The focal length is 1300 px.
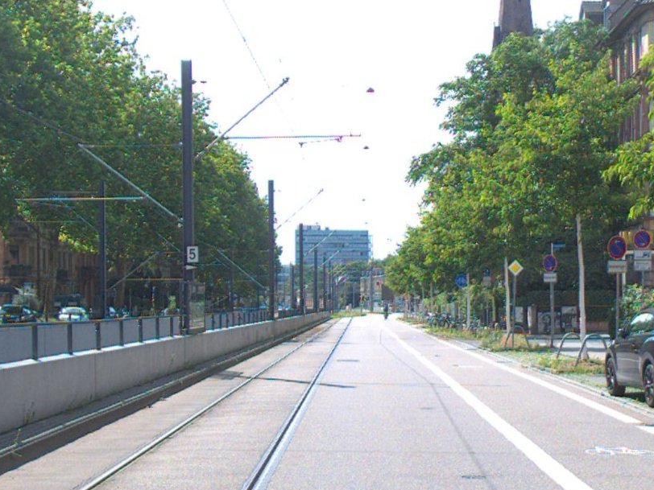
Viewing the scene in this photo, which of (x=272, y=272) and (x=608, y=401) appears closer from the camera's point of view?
(x=608, y=401)

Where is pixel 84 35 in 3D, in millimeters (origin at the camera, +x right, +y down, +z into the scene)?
(-14642, -12084, 80182)

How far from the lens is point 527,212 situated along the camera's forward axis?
3176cm

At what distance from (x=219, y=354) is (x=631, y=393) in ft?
51.9

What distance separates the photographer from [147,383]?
935 inches

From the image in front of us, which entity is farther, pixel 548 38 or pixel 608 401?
pixel 548 38

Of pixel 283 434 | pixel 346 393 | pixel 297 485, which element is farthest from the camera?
pixel 346 393

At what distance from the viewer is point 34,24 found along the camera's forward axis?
57077 millimetres

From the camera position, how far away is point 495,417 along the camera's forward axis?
60.8ft

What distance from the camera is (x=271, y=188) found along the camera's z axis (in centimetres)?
6173

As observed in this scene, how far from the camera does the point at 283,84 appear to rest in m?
31.5

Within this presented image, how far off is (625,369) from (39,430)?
1085 centimetres

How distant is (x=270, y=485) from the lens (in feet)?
36.7

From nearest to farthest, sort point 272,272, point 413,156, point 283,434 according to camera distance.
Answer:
point 283,434 → point 272,272 → point 413,156

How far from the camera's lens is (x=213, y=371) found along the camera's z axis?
30.3 metres

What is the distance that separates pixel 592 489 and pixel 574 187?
22.2m

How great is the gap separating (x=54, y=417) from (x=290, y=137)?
51.1ft

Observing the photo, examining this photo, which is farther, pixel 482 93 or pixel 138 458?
pixel 482 93

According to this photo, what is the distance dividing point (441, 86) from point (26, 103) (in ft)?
96.2

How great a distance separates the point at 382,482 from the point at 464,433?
189 inches

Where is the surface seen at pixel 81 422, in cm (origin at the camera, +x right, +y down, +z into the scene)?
(-305, 210, 1627)

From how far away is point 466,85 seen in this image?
75.3 m

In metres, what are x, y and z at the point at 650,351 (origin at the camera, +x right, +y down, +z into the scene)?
(5.01, 1.56, 19.88)
